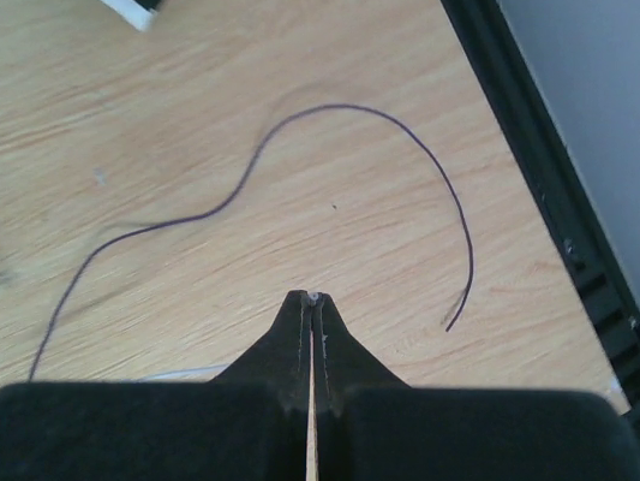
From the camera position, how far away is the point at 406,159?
29.1 cm

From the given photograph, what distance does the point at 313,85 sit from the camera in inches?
11.08

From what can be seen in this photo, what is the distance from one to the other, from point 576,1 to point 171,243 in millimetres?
288

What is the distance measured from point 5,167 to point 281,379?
0.805ft

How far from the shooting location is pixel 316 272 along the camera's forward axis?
28.1 cm

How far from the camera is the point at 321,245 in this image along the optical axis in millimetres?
282

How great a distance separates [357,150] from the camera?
0.286m

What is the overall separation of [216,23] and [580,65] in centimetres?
23.6

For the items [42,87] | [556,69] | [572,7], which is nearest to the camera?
[42,87]

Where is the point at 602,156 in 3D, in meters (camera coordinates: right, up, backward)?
(0.201, 0.060, -0.332)

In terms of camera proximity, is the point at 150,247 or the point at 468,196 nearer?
the point at 150,247

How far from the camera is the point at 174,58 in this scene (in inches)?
10.55

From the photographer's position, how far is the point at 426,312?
29.2cm

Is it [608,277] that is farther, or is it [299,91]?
[608,277]

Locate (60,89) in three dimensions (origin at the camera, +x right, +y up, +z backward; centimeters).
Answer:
(-14.1, 8.2, -25.8)

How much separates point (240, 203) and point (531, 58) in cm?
23.6

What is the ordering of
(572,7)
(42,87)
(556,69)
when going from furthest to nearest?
(556,69), (572,7), (42,87)

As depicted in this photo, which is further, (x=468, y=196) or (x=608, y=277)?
(x=608, y=277)

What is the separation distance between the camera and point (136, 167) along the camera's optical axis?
26.4 cm

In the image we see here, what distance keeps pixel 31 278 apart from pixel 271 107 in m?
0.163

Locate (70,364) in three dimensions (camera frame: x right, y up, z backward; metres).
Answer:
(-0.137, -0.068, -0.257)

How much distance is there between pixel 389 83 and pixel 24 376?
26.7 cm

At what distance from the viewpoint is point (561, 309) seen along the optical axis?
0.308 m
